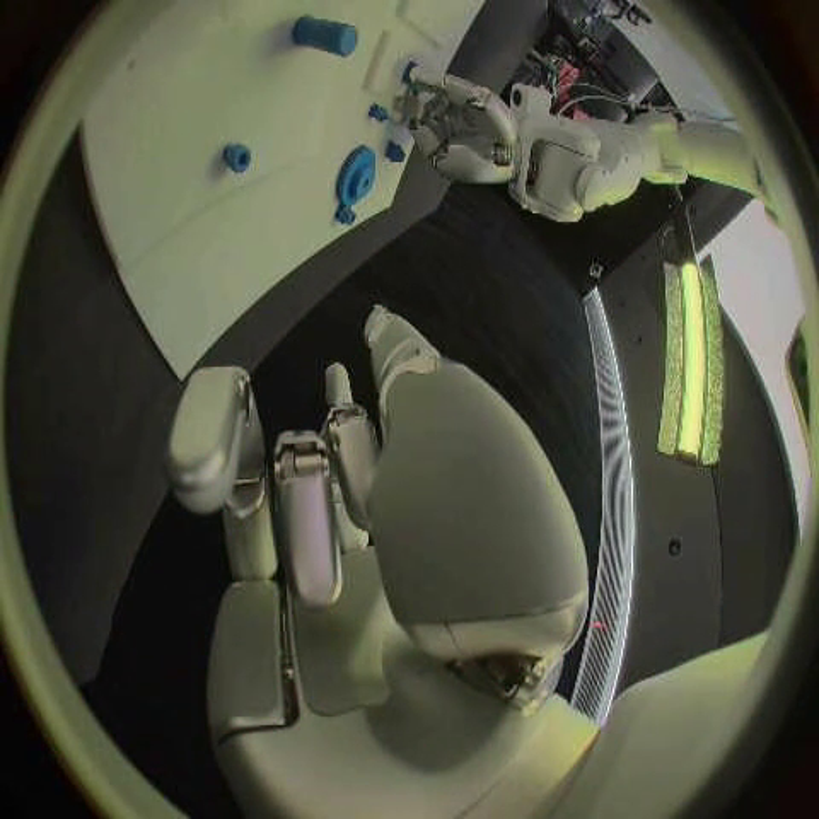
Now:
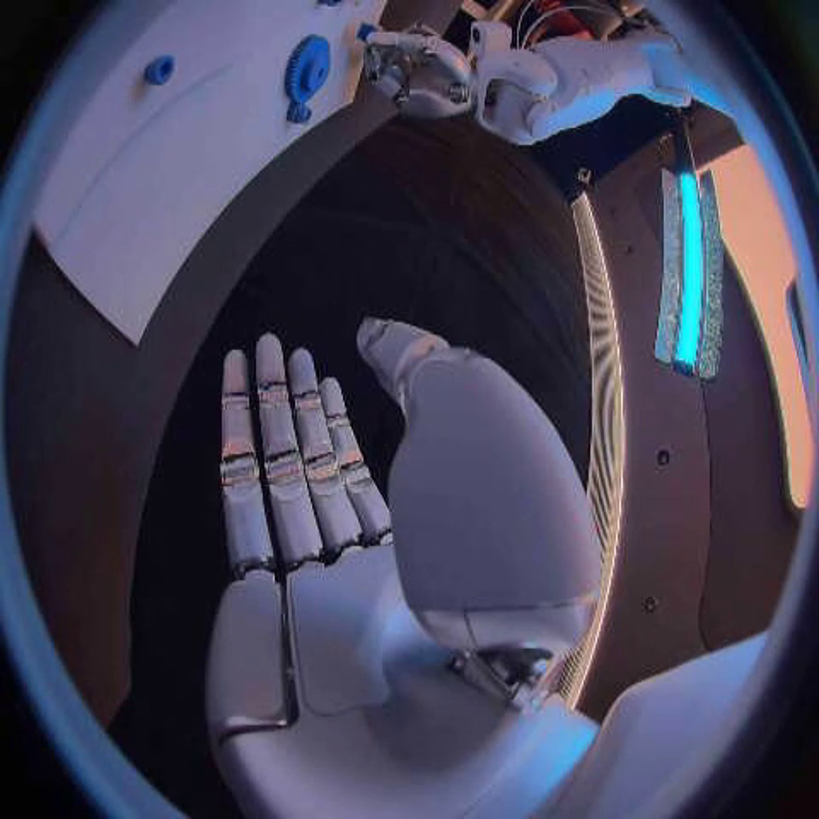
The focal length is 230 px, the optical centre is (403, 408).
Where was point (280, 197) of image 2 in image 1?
[322, 279]
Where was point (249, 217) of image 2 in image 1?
[295, 293]
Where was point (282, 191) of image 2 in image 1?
[324, 275]
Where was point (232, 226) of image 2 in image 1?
[280, 298]
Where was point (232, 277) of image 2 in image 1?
[273, 342]
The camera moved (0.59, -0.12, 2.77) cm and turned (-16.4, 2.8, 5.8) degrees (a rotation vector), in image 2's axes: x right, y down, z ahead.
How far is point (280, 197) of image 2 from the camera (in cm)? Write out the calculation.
In image 1: (322, 279)
Lens distortion: too large to triangulate
Depth ~ 24.5 cm
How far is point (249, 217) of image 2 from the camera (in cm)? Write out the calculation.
In image 1: (295, 293)
Lens distortion: too large to triangulate
Depth ~ 20.6 cm
